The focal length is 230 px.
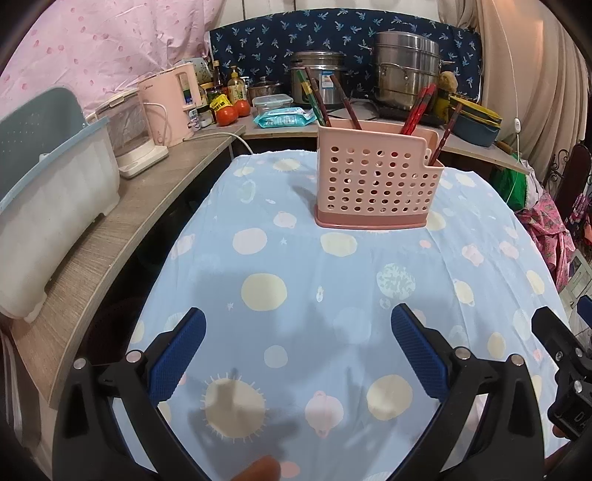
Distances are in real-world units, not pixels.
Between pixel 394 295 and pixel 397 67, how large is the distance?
78.7 cm

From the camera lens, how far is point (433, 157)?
28.5 centimetres

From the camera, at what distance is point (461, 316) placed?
0.690 feet

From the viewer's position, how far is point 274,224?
336 mm

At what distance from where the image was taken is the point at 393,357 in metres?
0.192

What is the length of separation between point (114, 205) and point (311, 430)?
0.496 metres

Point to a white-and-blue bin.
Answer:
(44, 207)

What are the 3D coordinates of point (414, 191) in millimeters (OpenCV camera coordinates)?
(167, -69, 287)

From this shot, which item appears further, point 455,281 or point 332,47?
point 332,47

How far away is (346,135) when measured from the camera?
0.240 metres

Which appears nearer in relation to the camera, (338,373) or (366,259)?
(338,373)

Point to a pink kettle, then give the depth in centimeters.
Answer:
[173, 103], 50.7 centimeters

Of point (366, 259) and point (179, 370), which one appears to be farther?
point (366, 259)

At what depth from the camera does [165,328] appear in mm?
223

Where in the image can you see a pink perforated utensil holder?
[376,184]

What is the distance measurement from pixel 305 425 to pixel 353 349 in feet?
0.295

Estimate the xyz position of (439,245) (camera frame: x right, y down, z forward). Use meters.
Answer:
(0.214, 0.008, 0.293)

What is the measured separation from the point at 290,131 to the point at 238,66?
777 millimetres

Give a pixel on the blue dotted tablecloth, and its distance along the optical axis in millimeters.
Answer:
(315,281), 266 millimeters

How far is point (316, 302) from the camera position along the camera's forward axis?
246mm

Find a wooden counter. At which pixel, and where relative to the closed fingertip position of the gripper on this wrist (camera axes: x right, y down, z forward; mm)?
(110, 229), offset (-320, -52, 165)

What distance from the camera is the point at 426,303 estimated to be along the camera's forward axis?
23.0cm
